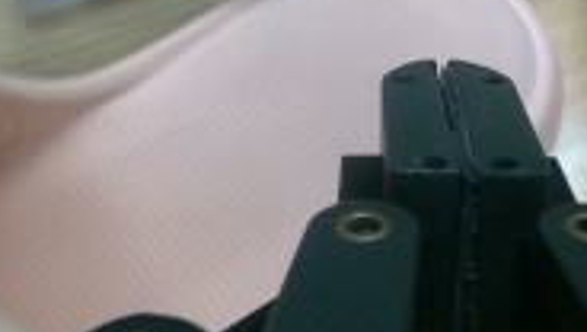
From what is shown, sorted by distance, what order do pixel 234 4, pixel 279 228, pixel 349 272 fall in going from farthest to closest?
1. pixel 234 4
2. pixel 279 228
3. pixel 349 272

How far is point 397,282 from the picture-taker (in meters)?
0.068

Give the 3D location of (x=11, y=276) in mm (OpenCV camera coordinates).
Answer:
(-63, 25, 168)

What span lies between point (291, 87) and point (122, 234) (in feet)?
0.184

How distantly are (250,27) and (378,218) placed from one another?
126 mm

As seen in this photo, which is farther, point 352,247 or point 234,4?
point 234,4

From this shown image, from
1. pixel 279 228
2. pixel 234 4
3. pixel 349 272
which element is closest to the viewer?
pixel 349 272

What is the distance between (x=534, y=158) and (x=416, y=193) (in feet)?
0.053

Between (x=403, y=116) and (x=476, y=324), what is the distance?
31mm

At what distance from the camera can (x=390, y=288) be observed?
0.223 ft

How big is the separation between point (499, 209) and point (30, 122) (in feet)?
0.431

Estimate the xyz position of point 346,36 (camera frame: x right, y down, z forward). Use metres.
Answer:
(0.015, -0.036, 0.191)

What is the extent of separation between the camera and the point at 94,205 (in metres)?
0.177

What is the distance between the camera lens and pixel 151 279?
0.170 meters

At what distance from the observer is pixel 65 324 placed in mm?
162

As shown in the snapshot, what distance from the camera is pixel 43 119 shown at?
180mm

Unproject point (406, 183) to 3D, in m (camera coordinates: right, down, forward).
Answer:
(0.014, 0.002, 0.084)

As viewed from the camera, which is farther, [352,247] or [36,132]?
[36,132]

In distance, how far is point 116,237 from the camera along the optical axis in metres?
0.174

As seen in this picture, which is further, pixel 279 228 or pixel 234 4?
pixel 234 4

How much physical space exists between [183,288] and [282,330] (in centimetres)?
10.9

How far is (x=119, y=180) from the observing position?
0.589ft

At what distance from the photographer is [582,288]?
0.213 ft
